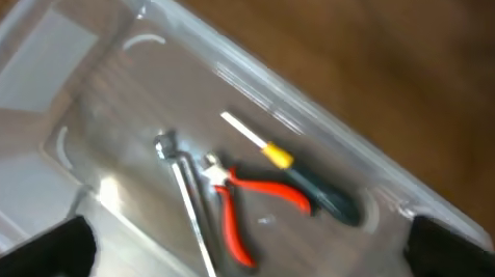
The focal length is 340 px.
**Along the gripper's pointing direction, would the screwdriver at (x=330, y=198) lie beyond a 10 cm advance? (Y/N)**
Y.

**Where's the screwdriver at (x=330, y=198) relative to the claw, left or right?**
Right.

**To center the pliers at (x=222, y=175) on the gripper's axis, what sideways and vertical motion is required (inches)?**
Left 1 in, down 4 in.

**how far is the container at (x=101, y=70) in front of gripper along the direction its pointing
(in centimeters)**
22 cm.

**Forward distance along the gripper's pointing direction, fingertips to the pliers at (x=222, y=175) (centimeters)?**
18 cm.

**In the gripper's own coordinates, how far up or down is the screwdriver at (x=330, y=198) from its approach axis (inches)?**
Down 4 in.

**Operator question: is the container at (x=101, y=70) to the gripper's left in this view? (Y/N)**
Y.

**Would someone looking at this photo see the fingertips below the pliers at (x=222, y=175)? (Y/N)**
Y.

